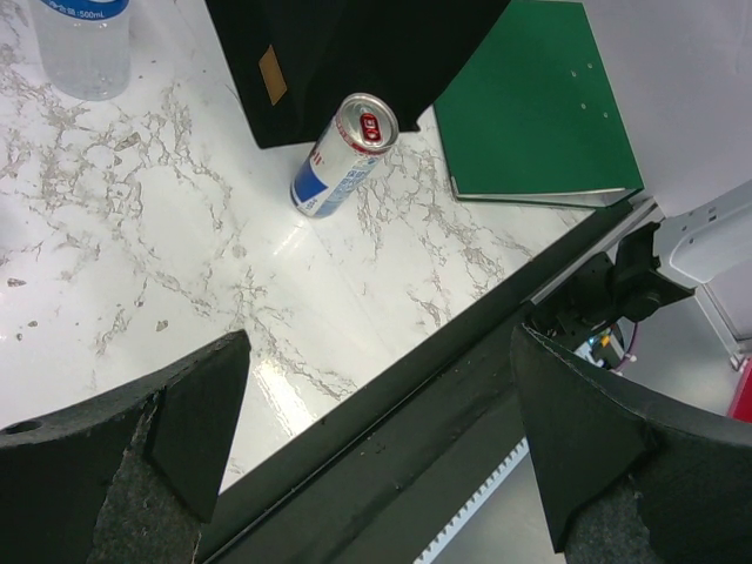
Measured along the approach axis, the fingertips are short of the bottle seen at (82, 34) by 0.274 m.
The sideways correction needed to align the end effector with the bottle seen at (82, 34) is 0.218 m to the left.
